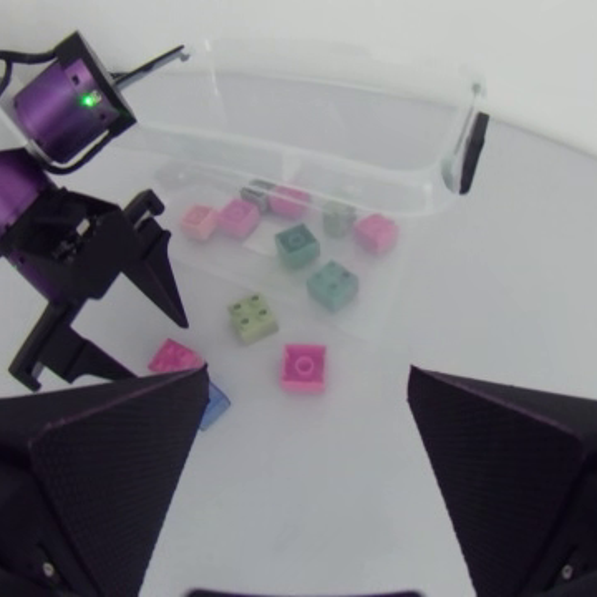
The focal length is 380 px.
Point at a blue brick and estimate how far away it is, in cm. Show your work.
Pixel: (334, 282)
Opposite edges: (318, 301), (349, 270)
Apparent size = √((349 - 318)² + (301 - 270)²) = 44 px
Physical size ≈ 3.6 cm
Depth = focal length · physical size / apparent size = 380 · 3.6 / 44 = 31.1 cm
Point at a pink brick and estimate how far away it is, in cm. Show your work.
Pixel: (304, 355)
Opposite edges: (303, 345), (303, 392)
Apparent size = 392 - 345 = 47 px
Physical size ≈ 3.5 cm
Depth = focal length · physical size / apparent size = 380 · 3.5 / 47 = 28.3 cm
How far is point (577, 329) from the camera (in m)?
0.287
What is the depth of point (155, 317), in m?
0.328
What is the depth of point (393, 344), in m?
0.297
